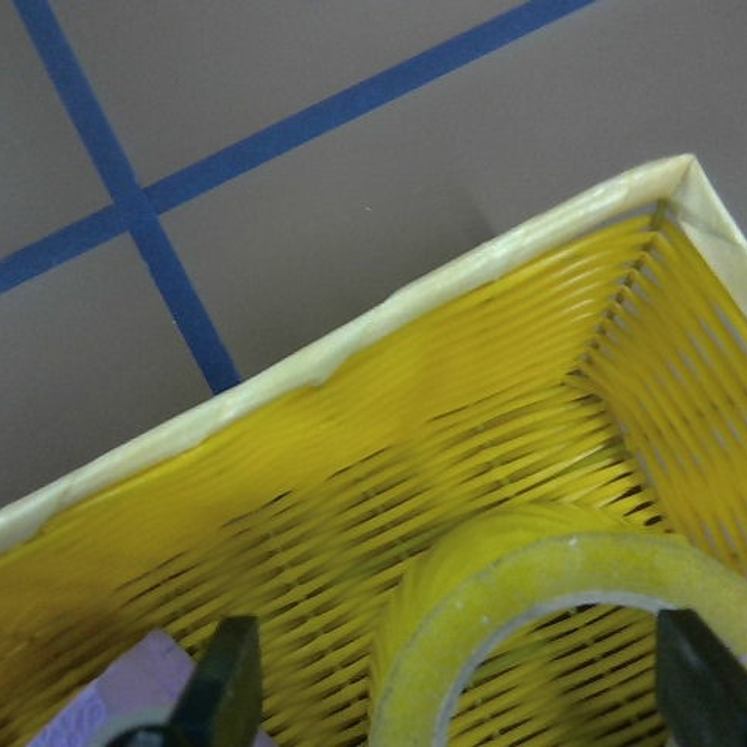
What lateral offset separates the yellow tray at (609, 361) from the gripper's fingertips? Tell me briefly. Best guess: 0.050 m right.
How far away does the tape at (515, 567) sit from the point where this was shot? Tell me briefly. 0.166 m from the camera.
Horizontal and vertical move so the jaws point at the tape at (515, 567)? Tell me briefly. Approximately 0.014 m right and 0.014 m up.
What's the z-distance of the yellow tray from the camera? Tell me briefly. Its depth is about 0.213 m.
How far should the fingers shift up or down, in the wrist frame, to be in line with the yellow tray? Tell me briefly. Jog 0.057 m up.
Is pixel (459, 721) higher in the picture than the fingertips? No.
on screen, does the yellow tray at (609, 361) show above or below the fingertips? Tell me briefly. The yellow tray at (609, 361) appears above the fingertips in the photo.
